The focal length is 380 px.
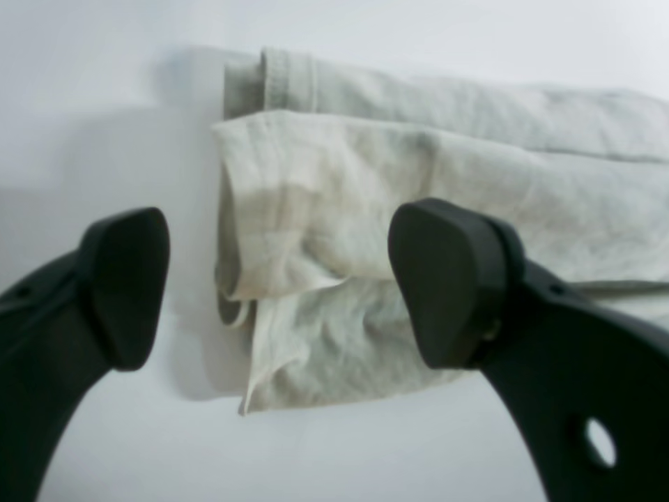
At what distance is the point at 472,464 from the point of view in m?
0.193

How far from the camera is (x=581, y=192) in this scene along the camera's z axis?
0.145m

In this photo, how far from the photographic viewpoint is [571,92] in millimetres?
172

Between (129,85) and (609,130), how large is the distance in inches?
7.65

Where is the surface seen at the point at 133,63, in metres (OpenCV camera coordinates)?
(-0.073, -0.068, 0.130)

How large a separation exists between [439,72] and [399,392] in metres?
0.137

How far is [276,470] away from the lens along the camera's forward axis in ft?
0.545

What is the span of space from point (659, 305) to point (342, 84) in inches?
6.27

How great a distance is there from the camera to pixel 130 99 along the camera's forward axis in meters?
0.132

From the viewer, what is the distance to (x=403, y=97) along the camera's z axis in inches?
5.71

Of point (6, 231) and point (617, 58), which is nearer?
point (6, 231)

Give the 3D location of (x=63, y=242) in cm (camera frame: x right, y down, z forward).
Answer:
(-10.1, -0.3, 13.2)

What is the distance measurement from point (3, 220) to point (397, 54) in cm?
16.3

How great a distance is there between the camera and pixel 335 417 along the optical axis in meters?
0.170

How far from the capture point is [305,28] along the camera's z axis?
144 mm

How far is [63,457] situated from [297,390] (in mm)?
97

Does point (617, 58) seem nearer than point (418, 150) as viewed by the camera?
No

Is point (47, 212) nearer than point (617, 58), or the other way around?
point (47, 212)

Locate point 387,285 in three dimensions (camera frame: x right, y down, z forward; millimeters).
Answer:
(21, 14, 160)

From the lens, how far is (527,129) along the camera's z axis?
0.526 ft
